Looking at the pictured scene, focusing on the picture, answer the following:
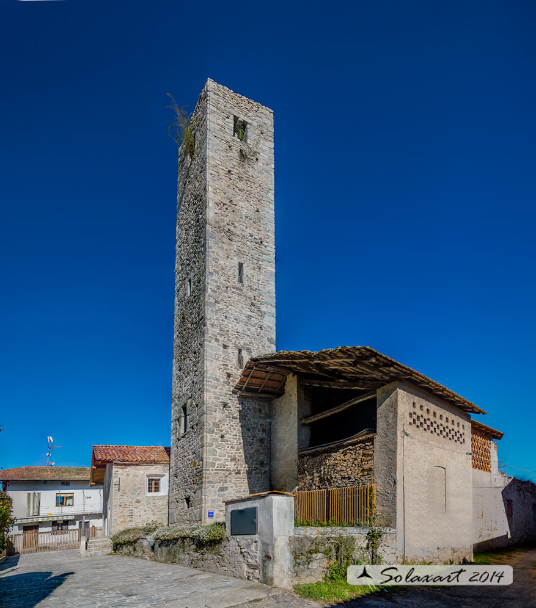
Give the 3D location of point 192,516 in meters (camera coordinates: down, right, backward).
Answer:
(6.55, -2.32, -16.05)

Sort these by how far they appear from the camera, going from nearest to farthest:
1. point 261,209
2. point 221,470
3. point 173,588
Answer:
point 173,588 → point 221,470 → point 261,209

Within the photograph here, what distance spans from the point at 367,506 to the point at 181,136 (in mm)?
16420

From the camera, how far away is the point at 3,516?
1129 centimetres

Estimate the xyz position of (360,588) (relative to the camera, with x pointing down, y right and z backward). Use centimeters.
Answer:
(503, 164, -920)

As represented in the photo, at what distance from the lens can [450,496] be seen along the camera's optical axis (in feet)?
42.7

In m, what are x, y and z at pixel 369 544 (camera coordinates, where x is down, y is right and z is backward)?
(4.74, 2.00, -10.25)

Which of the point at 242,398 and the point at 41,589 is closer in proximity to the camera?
the point at 41,589

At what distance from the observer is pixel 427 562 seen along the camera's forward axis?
455 inches

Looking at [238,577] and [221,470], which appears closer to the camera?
[238,577]

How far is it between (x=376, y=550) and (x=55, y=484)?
121 ft

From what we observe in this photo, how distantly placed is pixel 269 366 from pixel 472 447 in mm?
6918

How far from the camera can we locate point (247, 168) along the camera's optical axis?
66.3 ft

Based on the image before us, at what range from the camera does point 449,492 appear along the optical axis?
13.0 m

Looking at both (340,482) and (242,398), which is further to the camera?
(242,398)

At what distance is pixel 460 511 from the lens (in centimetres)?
1331

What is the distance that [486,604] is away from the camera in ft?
27.4

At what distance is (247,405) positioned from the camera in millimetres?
17188

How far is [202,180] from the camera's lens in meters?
19.2

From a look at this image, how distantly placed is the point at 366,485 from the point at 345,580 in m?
2.60

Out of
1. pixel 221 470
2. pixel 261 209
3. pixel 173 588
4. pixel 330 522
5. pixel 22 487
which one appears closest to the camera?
pixel 173 588

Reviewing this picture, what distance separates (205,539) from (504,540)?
11.7 meters

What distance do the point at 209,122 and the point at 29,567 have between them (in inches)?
655
